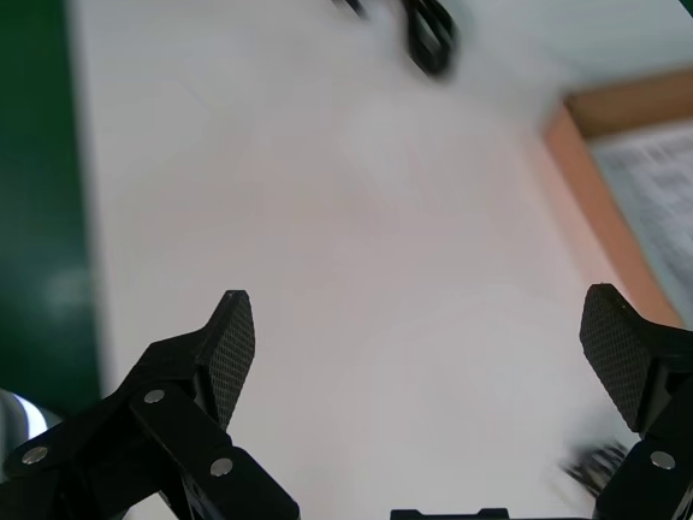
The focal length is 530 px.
In the actual world, the spot at pixel (x=105, y=4) is how far from the spot at pixel (x=525, y=142)? Answer: 37.1cm
In the actual world, the spot at pixel (x=569, y=389) is how far from the spot at pixel (x=123, y=130)? Answer: 36.7cm
In the actual world, the spot at pixel (x=481, y=48) is how far from the spot at pixel (x=570, y=220)? Answer: 18.5cm
For the spot at pixel (x=481, y=48) and the spot at pixel (x=626, y=248), how much farther from the camera is the first? Answer: 11.2cm
